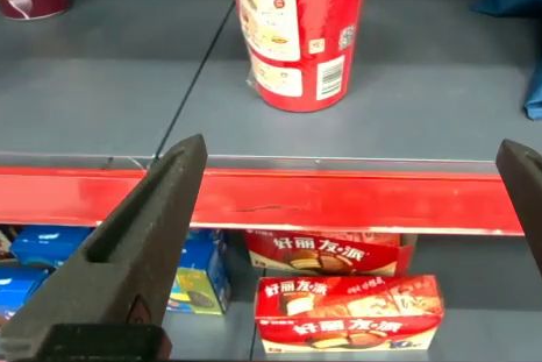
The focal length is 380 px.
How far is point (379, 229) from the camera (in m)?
0.24
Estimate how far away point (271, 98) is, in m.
0.27
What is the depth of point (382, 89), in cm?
29.9
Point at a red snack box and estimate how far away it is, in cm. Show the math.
Position in the image: (320, 313)
Edges: (256, 315), (443, 312)
Apparent size = √((443 - 256)² + (315 - 312)²) = 187 px
Real size ≈ 23.1 cm
Distance from the camera = focal length × real size / apparent size = 380 × 23.1 / 187 = 46.9 cm
